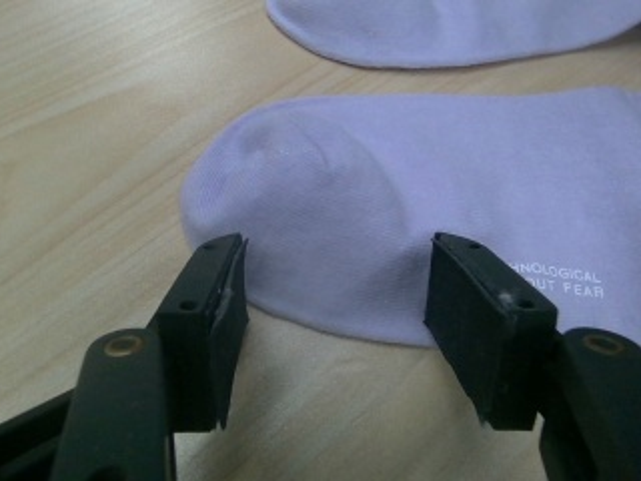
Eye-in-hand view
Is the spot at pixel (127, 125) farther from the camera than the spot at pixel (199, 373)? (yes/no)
yes
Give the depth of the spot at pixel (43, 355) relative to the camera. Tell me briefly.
Close to 10.4cm.
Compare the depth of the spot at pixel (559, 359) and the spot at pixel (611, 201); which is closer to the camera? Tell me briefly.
Closer: the spot at pixel (559, 359)
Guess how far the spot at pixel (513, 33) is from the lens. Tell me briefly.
Depth: 16.0cm.
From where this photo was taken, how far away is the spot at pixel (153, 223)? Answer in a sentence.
The camera is 12.1cm from the spot at pixel (153, 223).
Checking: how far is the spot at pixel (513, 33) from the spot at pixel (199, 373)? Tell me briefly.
16.0cm
